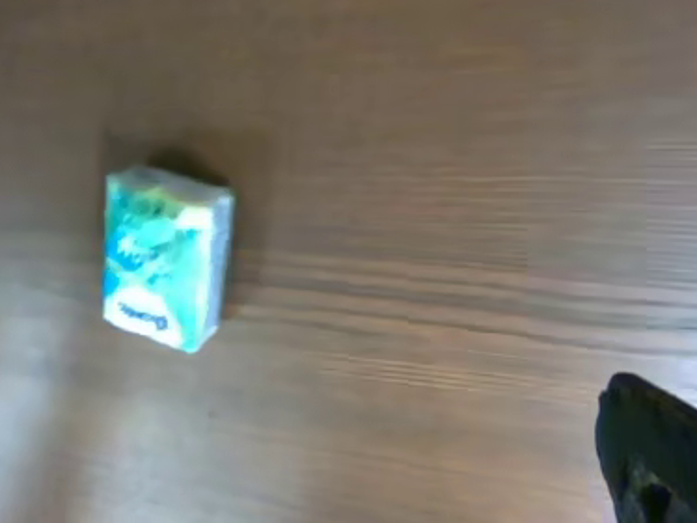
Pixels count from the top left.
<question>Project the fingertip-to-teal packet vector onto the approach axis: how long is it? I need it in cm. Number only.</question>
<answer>15.2</answer>
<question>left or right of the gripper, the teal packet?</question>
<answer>left</answer>
